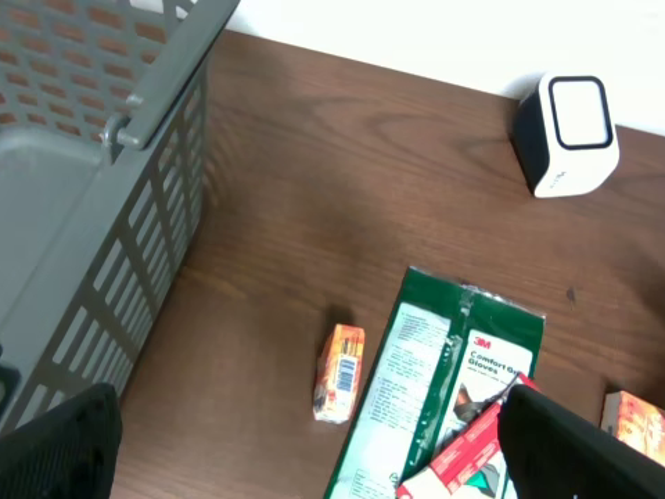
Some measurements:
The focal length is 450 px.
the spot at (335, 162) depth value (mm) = 520
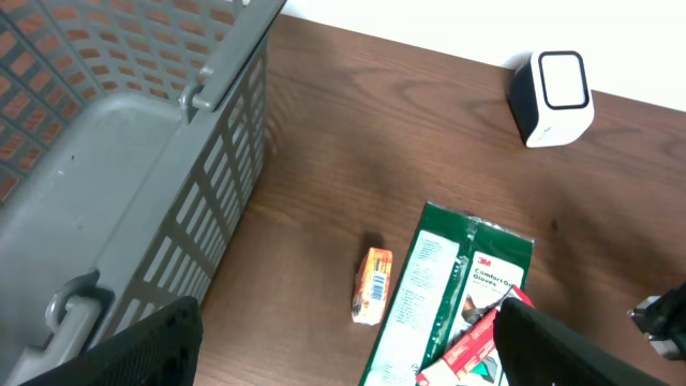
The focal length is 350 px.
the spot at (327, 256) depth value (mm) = 420
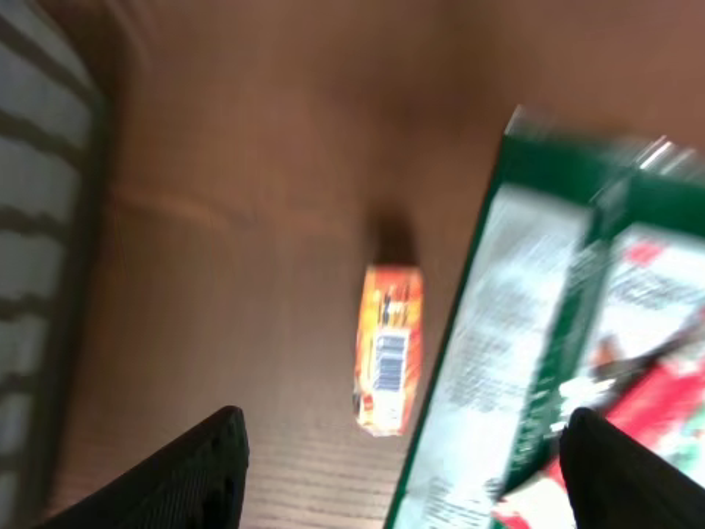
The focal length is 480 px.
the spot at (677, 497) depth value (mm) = 57
